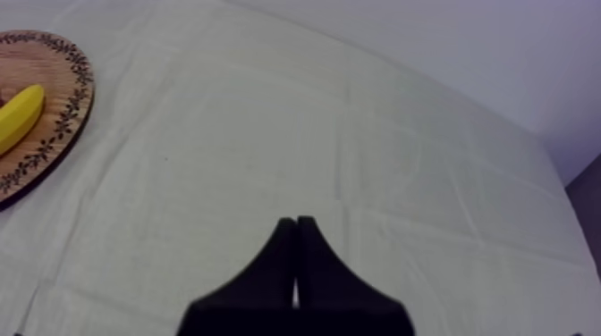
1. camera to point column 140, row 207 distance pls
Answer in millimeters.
roughly 288mm
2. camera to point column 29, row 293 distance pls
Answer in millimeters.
roughly 204mm
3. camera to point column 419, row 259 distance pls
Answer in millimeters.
roughly 329mm
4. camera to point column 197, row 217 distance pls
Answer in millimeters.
roughly 296mm
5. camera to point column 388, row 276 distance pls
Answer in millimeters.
roughly 305mm
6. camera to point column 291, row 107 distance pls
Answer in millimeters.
roughly 436mm
